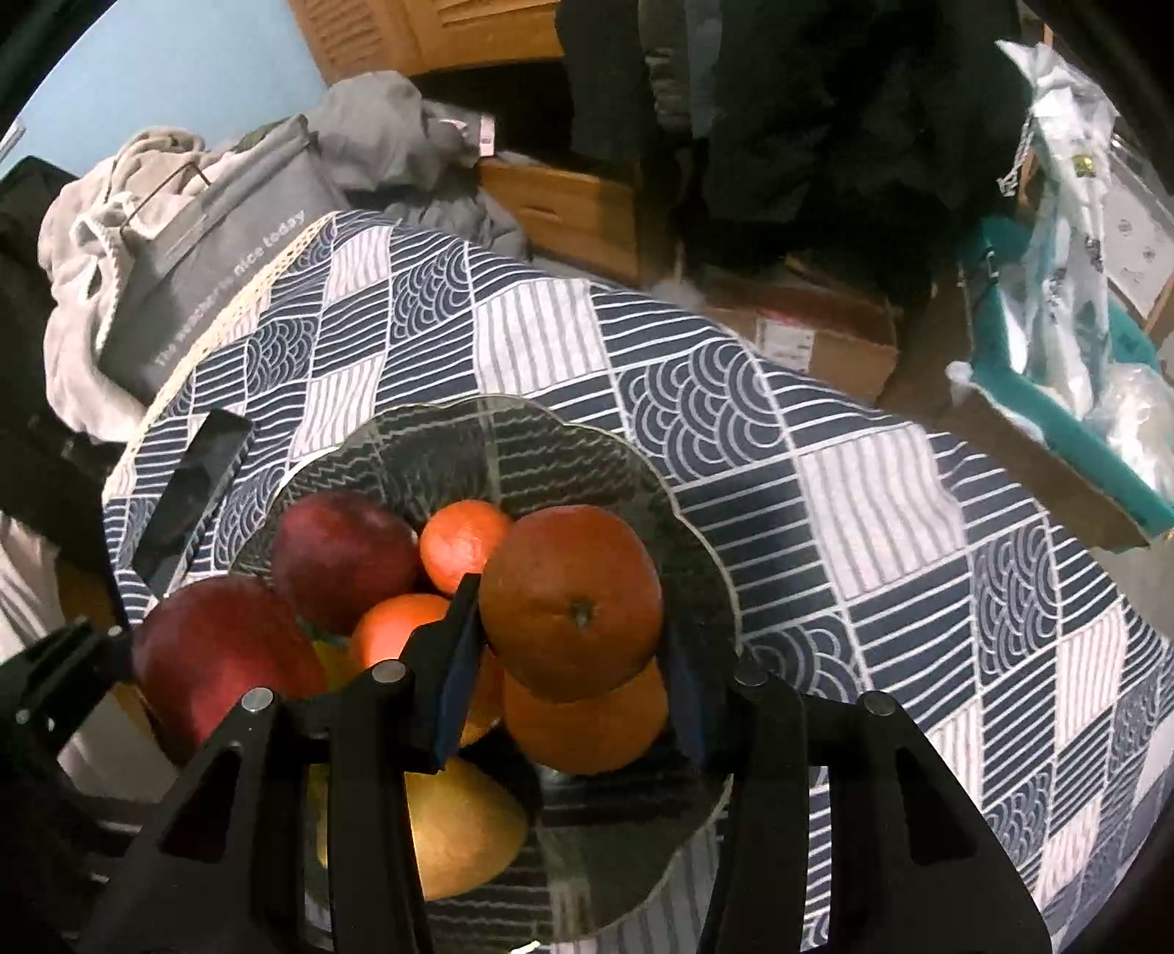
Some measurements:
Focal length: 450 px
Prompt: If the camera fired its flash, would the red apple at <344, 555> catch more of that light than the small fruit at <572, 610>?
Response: no

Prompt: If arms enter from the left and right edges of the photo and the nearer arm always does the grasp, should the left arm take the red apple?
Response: yes

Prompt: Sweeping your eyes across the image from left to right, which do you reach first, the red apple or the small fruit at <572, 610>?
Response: the red apple

